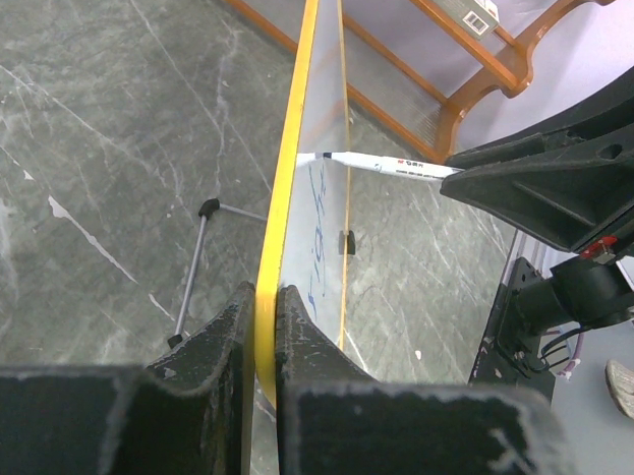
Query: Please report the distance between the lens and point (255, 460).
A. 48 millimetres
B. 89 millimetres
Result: B
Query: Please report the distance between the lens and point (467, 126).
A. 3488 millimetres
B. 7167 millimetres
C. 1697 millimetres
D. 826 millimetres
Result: D
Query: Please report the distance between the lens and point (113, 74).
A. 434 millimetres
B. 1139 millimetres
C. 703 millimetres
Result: A
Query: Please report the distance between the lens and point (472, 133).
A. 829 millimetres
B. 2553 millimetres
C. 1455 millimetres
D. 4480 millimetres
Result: A
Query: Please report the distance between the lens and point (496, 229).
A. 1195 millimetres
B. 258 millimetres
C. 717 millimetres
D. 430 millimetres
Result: C
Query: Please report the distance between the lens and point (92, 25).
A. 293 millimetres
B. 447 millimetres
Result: B
